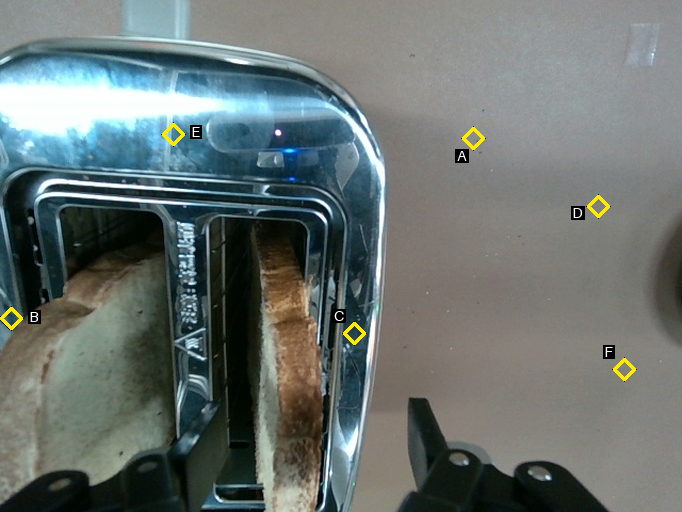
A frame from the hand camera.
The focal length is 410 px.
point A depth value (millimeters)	326
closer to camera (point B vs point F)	point B
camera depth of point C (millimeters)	168
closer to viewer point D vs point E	point E
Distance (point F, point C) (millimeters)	381
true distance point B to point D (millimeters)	403
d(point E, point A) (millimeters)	255
